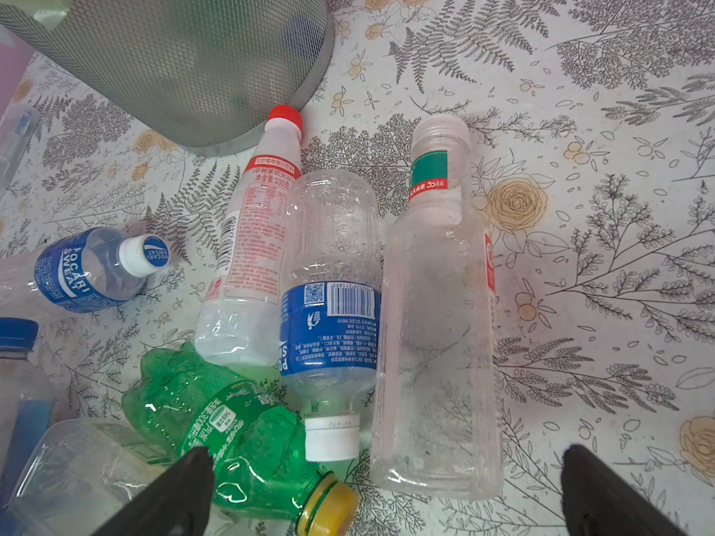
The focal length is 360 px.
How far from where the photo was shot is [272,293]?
237 millimetres

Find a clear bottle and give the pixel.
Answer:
[435, 340]

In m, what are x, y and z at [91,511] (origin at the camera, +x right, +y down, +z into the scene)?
(-0.155, 0.134, 0.227)

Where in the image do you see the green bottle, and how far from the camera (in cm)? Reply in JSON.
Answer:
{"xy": [237, 428], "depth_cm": 20.4}

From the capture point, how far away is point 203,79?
29.0 centimetres

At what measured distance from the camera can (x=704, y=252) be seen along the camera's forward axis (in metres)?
0.189

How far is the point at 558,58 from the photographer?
10.29 inches

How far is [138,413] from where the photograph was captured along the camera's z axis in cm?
23.5

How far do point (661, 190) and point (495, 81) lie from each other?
14.1 centimetres

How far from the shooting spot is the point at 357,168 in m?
0.303

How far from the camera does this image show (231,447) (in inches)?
7.86

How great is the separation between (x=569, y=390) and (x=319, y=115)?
289 mm

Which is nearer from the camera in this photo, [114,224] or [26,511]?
[26,511]

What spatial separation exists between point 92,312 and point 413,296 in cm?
30.3

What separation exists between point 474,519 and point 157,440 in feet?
0.630

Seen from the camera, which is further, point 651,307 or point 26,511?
point 26,511

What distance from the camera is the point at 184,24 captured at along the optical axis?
0.256 meters

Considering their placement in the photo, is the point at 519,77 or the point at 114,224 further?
the point at 114,224

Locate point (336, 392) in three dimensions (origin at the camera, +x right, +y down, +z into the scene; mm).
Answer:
(-11, 65, 204)
